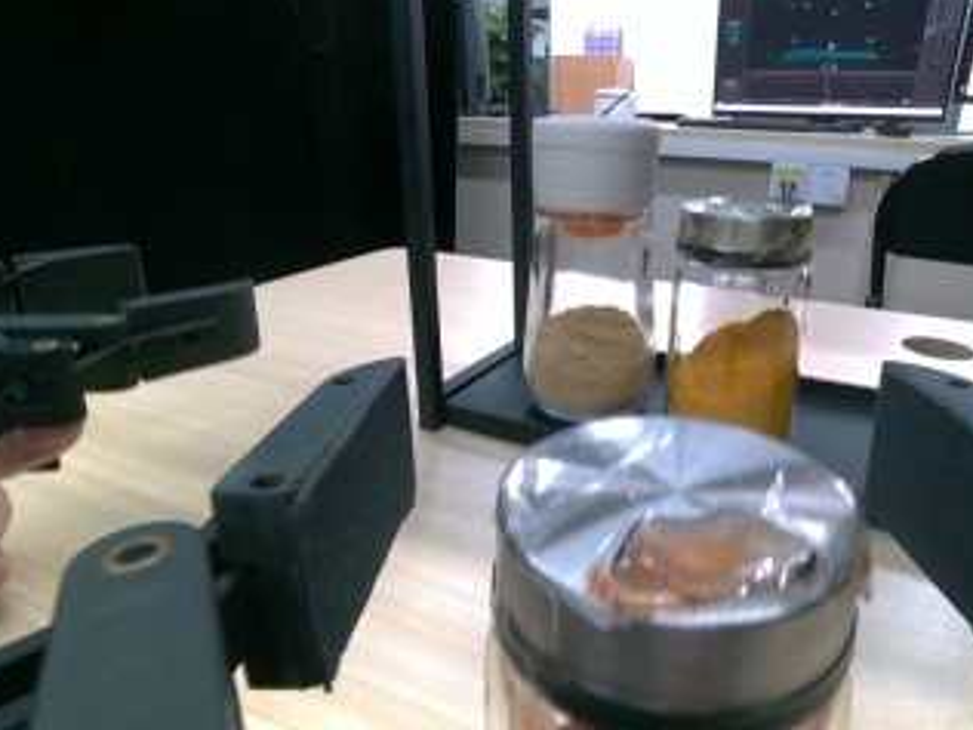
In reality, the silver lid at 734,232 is 2.3 cm wide.
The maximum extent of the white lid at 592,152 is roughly 5.2 cm.
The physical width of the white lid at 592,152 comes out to 3.7 cm.
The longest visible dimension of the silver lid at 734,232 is 5.2 cm.
